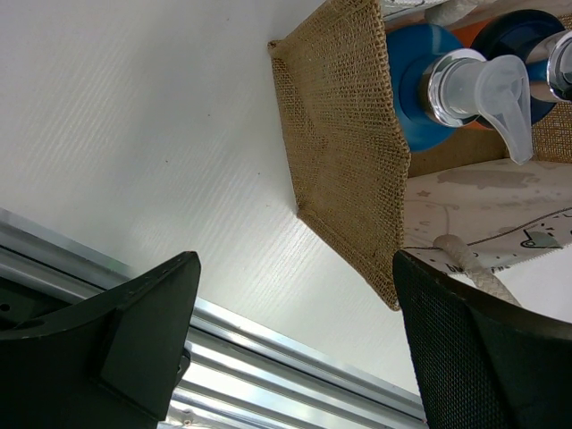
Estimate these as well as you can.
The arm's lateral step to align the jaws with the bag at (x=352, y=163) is 3.1 cm to the right.
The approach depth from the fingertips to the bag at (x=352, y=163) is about 5.5 cm.
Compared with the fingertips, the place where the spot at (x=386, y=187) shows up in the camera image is higher.
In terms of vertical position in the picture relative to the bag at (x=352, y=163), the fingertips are further down.
